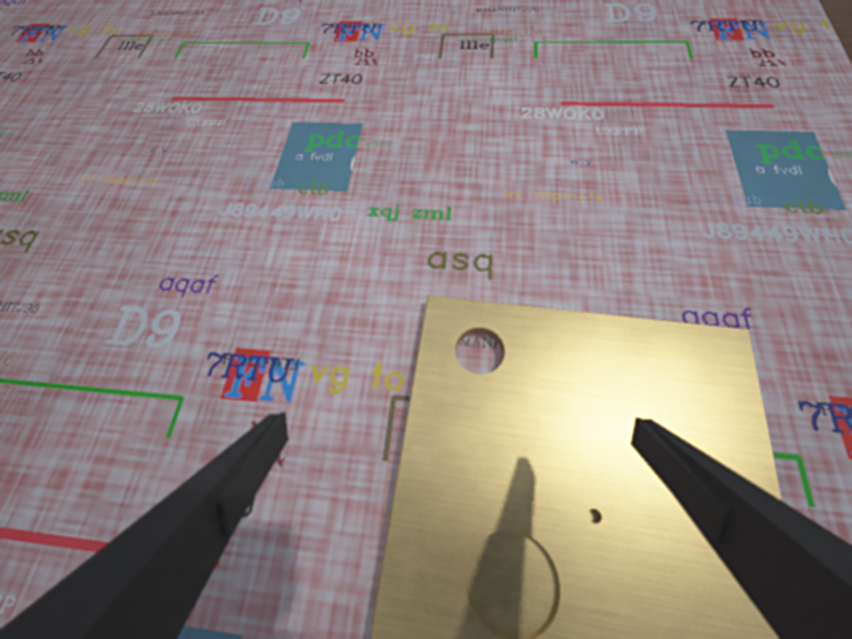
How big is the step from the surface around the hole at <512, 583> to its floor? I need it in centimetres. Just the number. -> 0.4
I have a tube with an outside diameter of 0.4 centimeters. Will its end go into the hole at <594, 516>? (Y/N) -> Y
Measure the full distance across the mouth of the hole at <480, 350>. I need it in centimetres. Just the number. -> 2.3
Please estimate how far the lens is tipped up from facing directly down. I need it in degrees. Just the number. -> 24
